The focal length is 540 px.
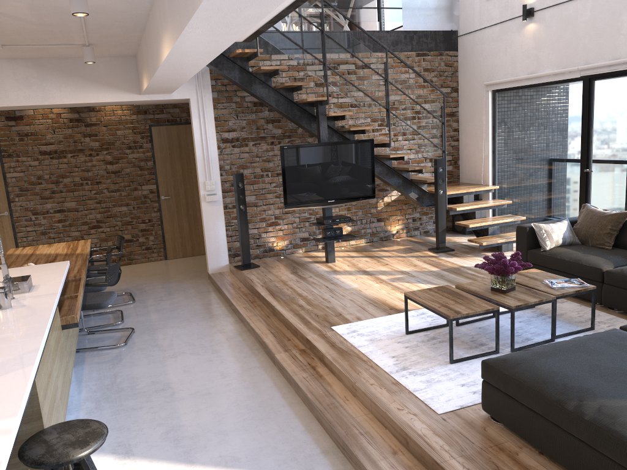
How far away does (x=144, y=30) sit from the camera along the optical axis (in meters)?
4.96

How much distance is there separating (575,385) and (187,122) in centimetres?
718

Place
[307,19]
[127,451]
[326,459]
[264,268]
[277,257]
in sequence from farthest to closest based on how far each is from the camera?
[277,257]
[264,268]
[307,19]
[127,451]
[326,459]

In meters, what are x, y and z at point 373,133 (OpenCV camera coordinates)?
(0.85, -1.56, 7.69)

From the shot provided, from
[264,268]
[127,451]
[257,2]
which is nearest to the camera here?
[257,2]

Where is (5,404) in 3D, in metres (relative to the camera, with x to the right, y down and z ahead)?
(-1.17, 0.61, 2.06)

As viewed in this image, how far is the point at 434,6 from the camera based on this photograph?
763 cm

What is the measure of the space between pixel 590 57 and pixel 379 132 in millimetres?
2809

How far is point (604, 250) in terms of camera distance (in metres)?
5.09

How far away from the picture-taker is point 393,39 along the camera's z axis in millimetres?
7563

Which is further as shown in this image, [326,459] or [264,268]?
[264,268]

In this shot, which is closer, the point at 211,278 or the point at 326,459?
the point at 326,459

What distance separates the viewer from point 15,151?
7.71 m

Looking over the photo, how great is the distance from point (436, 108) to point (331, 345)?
3908 millimetres

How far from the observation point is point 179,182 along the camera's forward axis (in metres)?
8.57

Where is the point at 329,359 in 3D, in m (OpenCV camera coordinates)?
(0.12, 0.85, 3.99)

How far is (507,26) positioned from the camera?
6.95 meters

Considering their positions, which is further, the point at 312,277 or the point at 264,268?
the point at 264,268

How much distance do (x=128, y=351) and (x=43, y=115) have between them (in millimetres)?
4524

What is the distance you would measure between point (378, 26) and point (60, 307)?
8.21 metres

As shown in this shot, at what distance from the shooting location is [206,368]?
447 centimetres

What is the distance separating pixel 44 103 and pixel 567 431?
6146 mm

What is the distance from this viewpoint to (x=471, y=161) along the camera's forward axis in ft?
26.3
